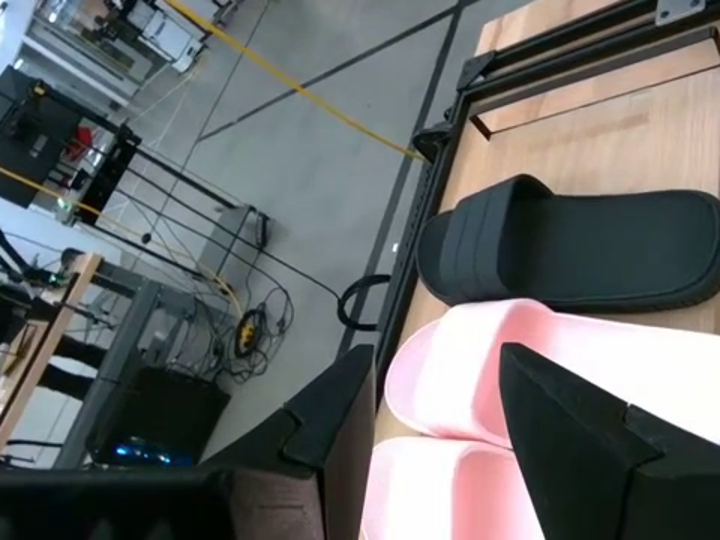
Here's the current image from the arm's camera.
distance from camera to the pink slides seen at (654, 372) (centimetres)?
24.8 cm

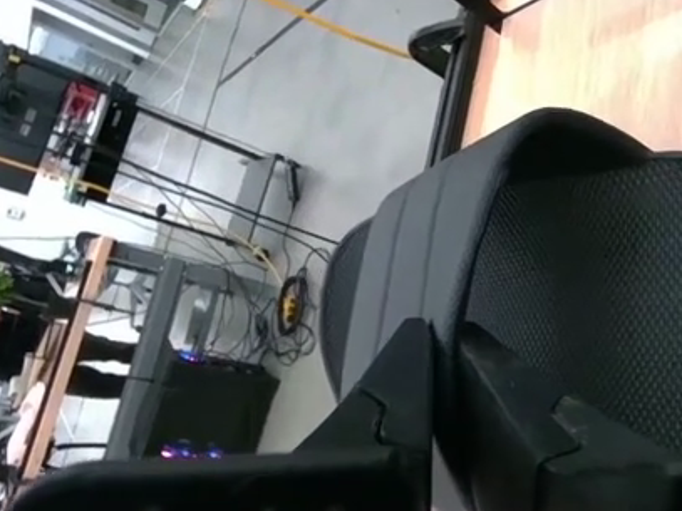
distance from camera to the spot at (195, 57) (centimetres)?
551.6 cm

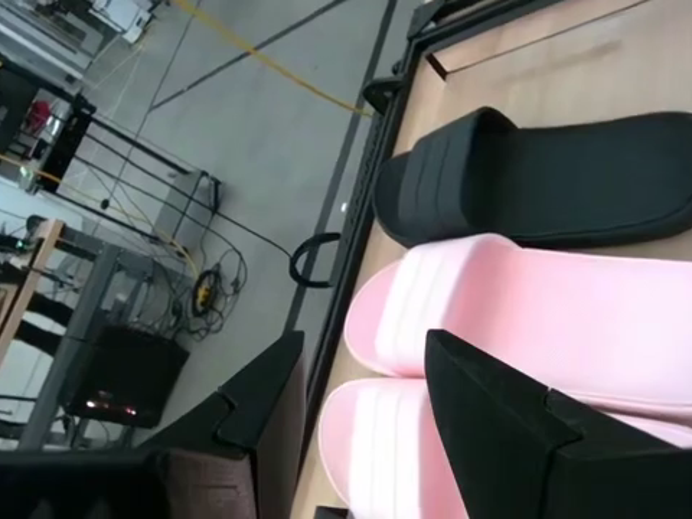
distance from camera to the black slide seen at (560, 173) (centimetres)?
30.9 cm

